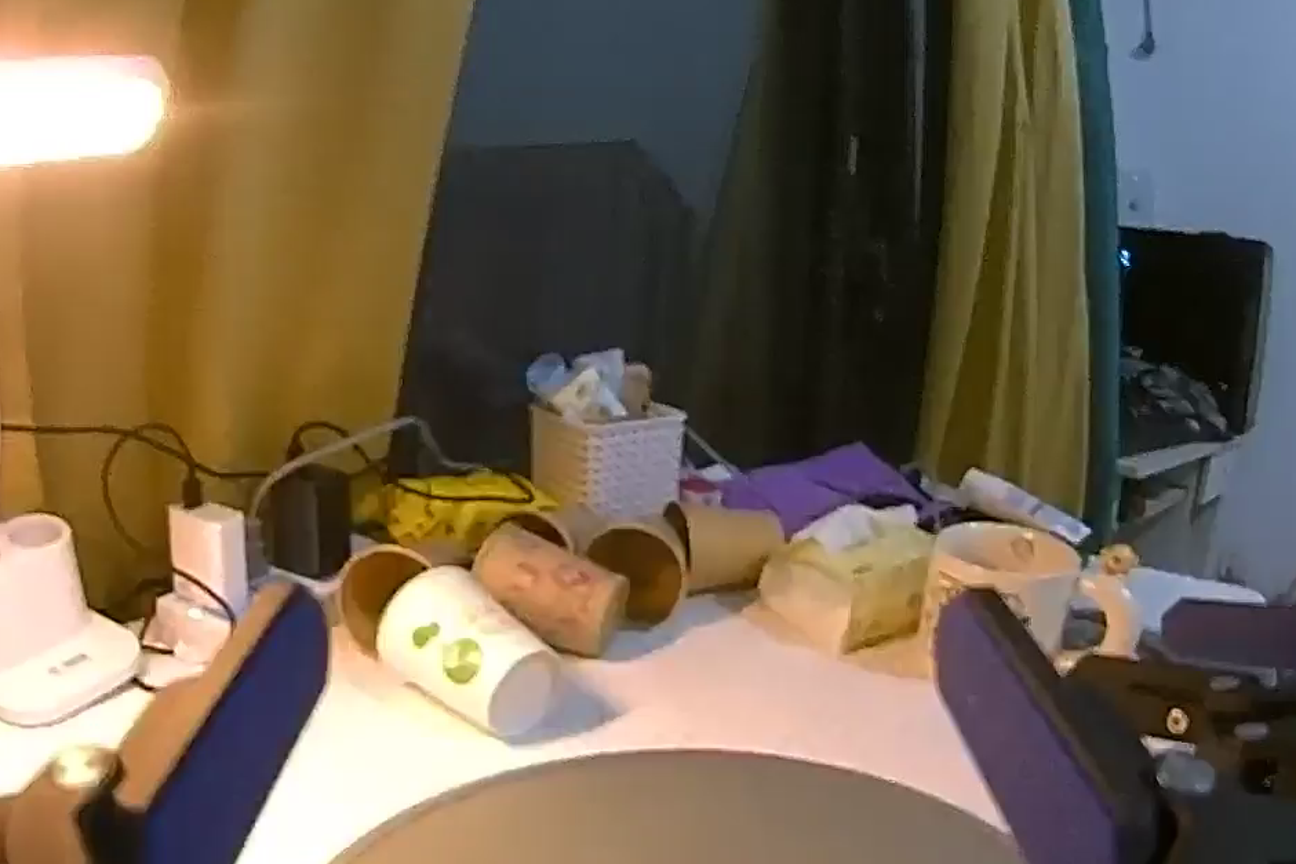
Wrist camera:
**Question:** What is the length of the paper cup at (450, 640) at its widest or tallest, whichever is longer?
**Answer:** Around 0.101 meters, longest side.

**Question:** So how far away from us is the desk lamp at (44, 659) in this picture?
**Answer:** Its depth is about 0.364 meters.

